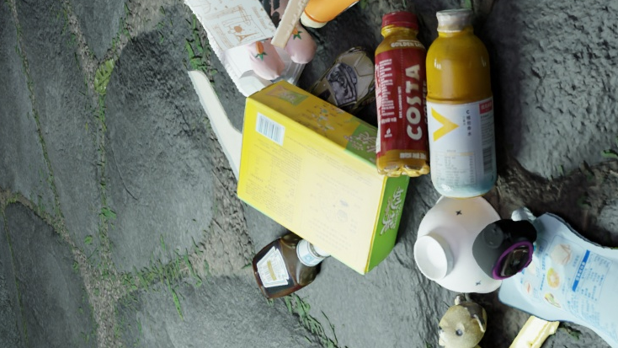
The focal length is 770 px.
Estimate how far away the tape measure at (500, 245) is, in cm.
74.3
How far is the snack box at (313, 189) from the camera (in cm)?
93.8
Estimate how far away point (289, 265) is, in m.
1.07
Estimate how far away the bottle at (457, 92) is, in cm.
78.6
